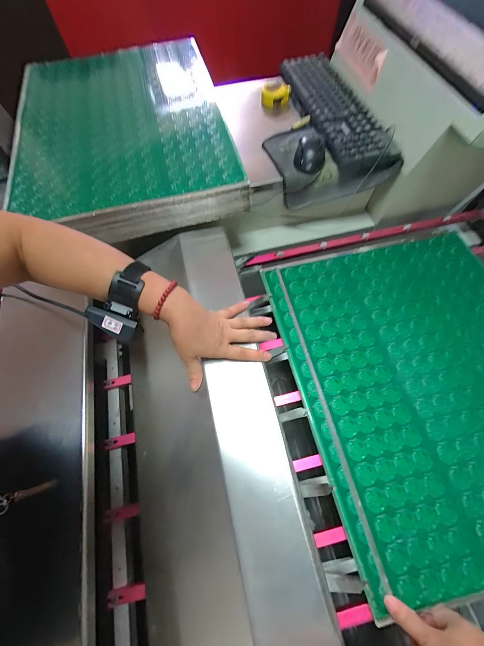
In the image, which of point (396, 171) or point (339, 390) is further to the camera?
point (396, 171)

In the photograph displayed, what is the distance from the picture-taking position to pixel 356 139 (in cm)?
55.3

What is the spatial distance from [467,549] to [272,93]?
939 mm

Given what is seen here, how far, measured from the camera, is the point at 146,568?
35.2 cm

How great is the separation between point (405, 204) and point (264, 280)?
368mm

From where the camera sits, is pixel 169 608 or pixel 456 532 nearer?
pixel 169 608

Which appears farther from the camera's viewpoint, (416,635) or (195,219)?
(195,219)

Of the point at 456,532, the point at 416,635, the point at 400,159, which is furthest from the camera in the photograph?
the point at 400,159

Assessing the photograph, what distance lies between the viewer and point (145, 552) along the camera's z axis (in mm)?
361

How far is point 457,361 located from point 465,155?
0.364m

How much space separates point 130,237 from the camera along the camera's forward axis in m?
0.473

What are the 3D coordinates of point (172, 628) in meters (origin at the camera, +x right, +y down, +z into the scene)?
(-0.085, 0.375, 0.314)

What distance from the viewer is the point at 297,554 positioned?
28.9 cm

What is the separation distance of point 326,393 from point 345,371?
2.10 inches

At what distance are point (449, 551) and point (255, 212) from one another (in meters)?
0.660

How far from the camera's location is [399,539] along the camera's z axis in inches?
13.99

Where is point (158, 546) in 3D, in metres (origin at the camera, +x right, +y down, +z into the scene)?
(-0.117, 0.313, 0.360)

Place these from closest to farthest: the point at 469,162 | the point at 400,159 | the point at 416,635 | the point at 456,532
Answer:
the point at 416,635 → the point at 456,532 → the point at 469,162 → the point at 400,159

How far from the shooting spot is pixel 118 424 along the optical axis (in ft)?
1.473

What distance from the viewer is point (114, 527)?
14.91 inches

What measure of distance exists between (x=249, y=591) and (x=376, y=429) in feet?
0.897

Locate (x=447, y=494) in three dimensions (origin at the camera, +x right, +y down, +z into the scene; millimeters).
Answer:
(295, 246, 374)

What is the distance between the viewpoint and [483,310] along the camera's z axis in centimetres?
49.3
